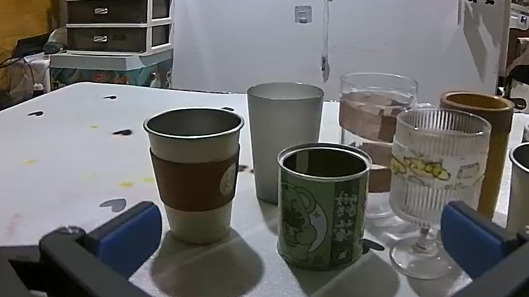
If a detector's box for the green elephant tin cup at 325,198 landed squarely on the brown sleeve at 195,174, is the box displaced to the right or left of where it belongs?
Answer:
Left.
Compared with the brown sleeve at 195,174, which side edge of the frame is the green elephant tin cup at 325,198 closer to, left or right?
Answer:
Right.
